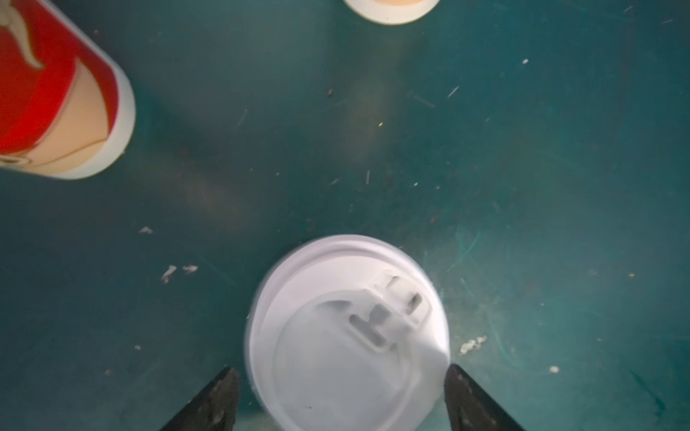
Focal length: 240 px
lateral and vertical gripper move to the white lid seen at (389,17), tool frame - Right 2.3 cm / up 12.1 cm
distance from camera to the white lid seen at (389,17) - 11.1 cm
